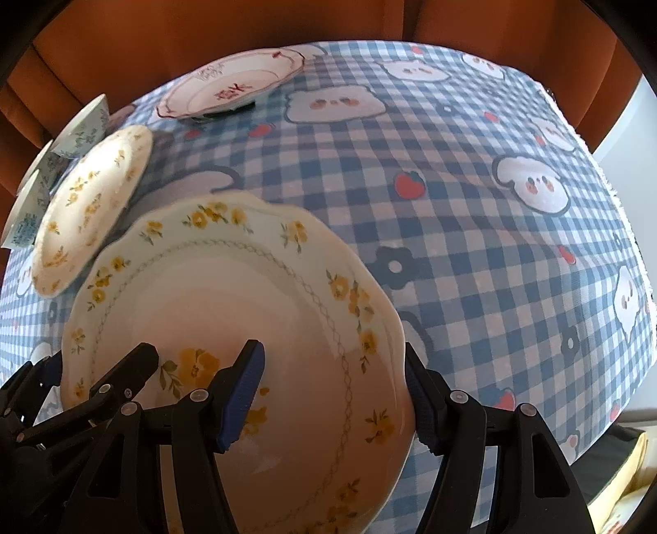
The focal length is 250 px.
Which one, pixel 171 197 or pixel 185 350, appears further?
pixel 171 197

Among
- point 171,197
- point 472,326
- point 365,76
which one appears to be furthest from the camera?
point 365,76

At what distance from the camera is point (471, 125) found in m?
0.196

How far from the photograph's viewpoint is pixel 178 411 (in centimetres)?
6.2

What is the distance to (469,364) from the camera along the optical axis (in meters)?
0.125

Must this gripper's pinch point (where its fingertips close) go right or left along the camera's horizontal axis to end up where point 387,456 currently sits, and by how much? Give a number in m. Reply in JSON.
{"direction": "right", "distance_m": 0.022}

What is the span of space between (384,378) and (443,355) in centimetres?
5.8

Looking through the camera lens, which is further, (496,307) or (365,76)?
(365,76)

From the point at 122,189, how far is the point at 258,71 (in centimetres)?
22.8

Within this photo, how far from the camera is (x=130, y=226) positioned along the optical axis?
0.168 metres

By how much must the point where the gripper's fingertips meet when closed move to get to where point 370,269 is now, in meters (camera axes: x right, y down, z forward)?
(0.025, -0.044, 0.017)

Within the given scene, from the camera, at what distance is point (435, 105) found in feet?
0.681

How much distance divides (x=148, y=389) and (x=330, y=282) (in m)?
0.126

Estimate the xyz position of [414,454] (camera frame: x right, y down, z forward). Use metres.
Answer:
(0.049, 0.095, 0.110)

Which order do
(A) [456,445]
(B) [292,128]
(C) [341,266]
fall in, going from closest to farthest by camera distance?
(A) [456,445] < (C) [341,266] < (B) [292,128]

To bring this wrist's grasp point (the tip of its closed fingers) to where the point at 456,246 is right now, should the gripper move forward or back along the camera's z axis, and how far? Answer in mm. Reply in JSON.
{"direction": "forward", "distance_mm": 20}

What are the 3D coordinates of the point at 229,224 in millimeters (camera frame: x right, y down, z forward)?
(-54, -32, 131)

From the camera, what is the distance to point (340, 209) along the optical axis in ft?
0.528

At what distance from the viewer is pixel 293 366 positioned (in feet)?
0.378

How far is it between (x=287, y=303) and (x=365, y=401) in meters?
0.060

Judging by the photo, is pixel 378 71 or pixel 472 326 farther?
pixel 378 71

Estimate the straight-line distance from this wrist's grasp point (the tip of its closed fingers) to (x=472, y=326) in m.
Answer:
0.087

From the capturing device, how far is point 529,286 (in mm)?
137

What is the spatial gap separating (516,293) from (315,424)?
150 mm

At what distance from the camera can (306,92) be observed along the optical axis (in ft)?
0.716

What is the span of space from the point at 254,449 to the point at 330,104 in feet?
0.929

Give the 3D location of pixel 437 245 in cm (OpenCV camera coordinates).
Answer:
(7.1, -2.4, 15.0)
